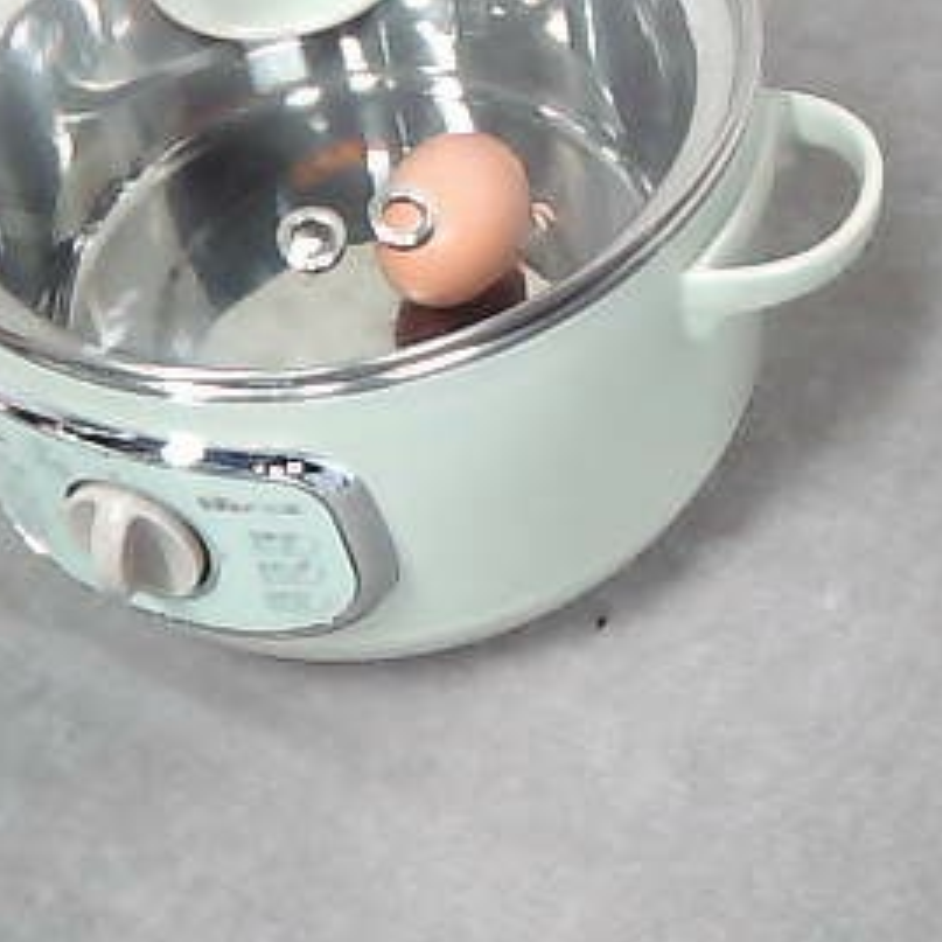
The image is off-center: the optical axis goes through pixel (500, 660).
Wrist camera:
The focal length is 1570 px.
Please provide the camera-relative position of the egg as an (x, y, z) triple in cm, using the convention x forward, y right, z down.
(42.7, -1.4, -11.9)
